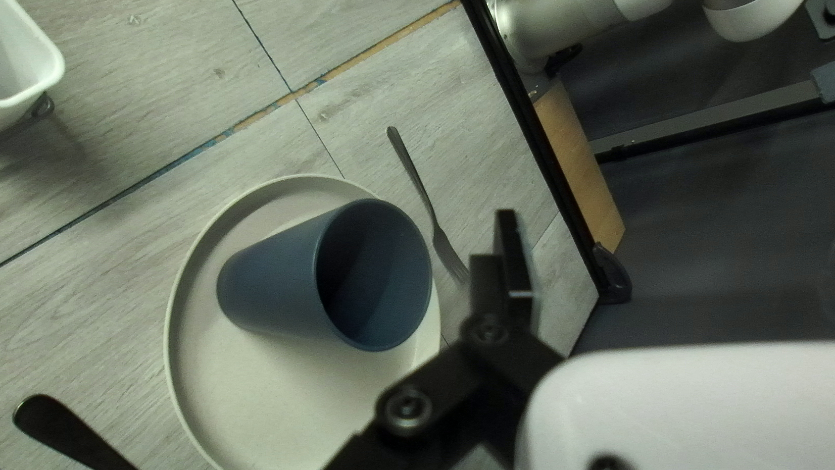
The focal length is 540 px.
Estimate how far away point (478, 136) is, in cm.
64.5
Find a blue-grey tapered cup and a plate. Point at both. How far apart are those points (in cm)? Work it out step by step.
Blue-grey tapered cup: pixel (332, 279), depth ~ 40.0 cm
Plate: pixel (273, 394), depth ~ 41.1 cm
Offset in the image plane ~ 10.1 cm
Depth offset = 41.1 - 40.0 = 1.1 cm
Total distance = sqrt(offset in the image plane**2 + depth offset**2) = sqrt(10.1**2 + 1.1**2) = 10.2 cm
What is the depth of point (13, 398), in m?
0.30
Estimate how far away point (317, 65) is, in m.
0.49
